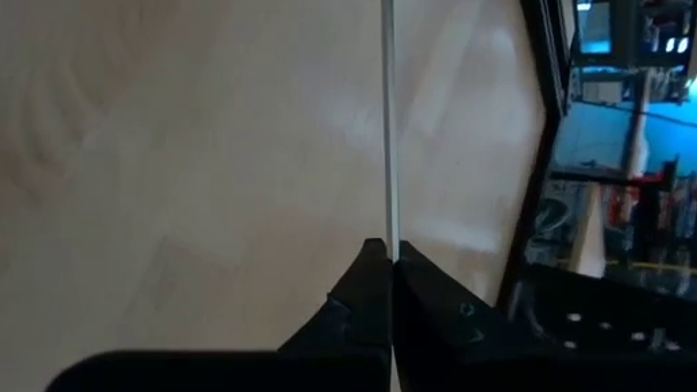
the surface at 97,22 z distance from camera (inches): 5.4
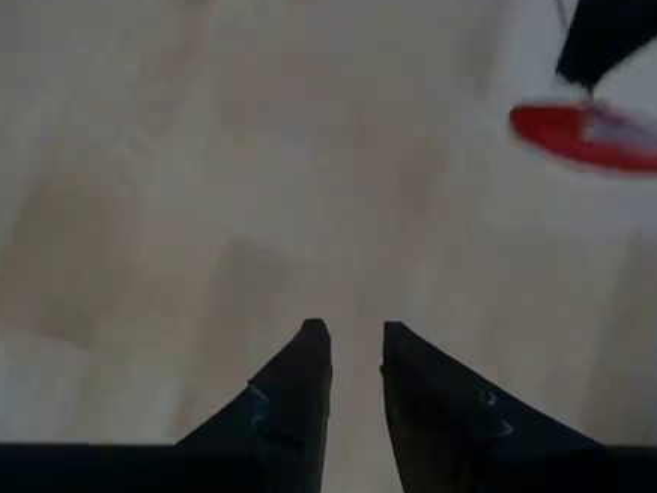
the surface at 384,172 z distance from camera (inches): 10.8
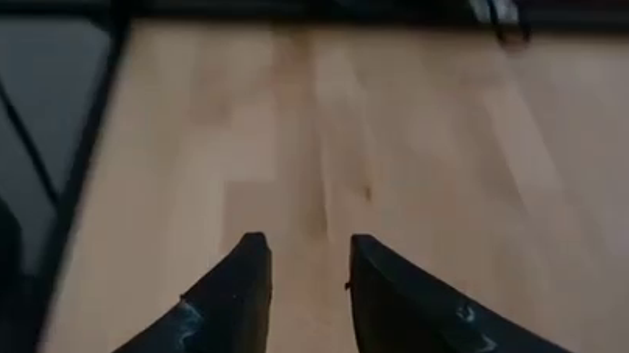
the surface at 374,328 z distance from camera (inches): 3.5
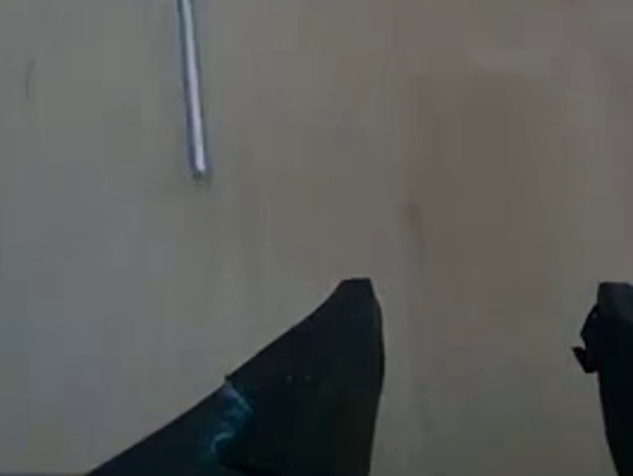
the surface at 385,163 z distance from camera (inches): 5.8
